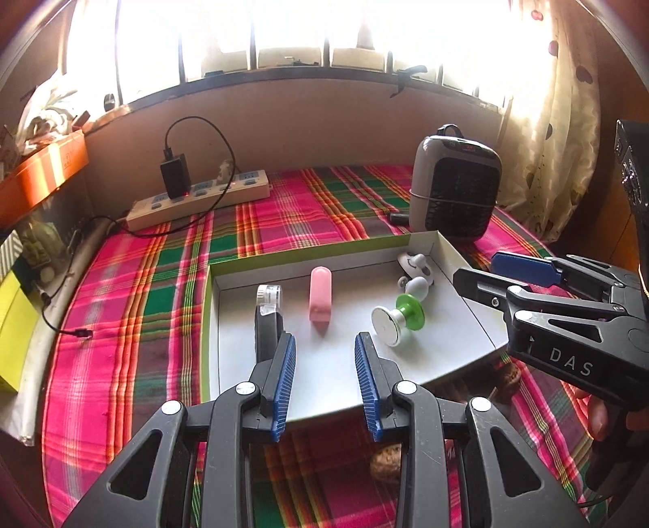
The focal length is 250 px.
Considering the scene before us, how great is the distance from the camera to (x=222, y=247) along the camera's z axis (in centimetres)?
28.5

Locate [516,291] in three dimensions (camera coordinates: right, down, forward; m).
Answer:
(0.093, 0.007, 0.095)

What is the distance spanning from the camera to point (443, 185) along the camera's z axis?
0.796ft

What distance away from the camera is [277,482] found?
4.58 inches

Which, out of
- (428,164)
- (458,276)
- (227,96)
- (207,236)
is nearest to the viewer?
(458,276)

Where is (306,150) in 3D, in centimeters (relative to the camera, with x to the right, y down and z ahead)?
(-3.6, -25.4, 45.9)

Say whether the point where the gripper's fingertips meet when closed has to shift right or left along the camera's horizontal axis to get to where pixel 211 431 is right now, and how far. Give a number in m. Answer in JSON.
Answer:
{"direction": "left", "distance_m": 0.032}

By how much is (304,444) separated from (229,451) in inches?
4.27

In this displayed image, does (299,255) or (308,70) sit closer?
(299,255)

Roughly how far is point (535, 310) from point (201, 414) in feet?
0.467

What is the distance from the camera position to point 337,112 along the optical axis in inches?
16.50

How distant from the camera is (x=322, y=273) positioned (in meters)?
0.213

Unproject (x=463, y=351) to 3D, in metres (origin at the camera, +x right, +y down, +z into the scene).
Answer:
(0.120, 0.064, 0.185)

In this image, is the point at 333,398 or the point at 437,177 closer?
the point at 333,398

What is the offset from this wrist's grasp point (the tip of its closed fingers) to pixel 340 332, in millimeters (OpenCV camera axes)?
(13, 11, 71)

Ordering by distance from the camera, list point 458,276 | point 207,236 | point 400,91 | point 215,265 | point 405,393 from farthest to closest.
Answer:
1. point 400,91
2. point 207,236
3. point 215,265
4. point 458,276
5. point 405,393

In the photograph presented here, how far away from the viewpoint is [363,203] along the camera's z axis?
37.0cm

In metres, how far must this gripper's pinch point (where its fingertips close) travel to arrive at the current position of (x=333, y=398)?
0.060

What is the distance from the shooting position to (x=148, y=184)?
38.4 centimetres

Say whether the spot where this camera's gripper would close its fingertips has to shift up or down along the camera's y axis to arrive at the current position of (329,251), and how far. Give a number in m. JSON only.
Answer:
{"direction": "up", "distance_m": 0.058}

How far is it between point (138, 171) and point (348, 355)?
49.8cm

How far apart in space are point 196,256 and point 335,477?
10.56 inches

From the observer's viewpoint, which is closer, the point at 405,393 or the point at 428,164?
the point at 405,393

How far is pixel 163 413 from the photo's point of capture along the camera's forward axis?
0.060 m

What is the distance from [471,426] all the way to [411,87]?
0.590m

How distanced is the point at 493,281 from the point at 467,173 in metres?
0.176

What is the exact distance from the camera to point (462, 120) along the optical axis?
0.477 meters
